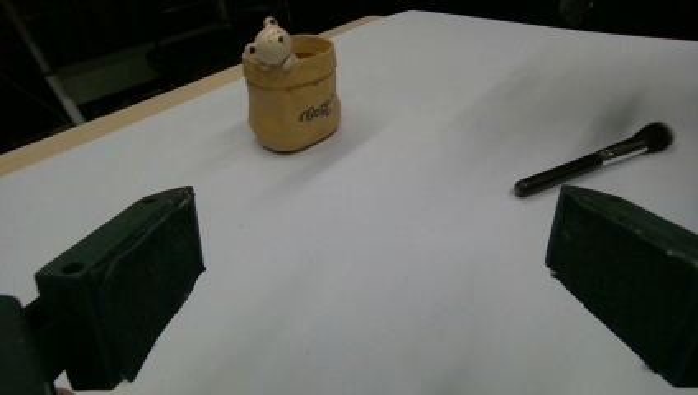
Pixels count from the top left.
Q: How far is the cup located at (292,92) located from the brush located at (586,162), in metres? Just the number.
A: 0.226
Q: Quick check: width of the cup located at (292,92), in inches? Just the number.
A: 2.8
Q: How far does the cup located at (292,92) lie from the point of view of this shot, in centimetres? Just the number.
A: 27.9
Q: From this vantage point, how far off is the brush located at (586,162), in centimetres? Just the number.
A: 25.9
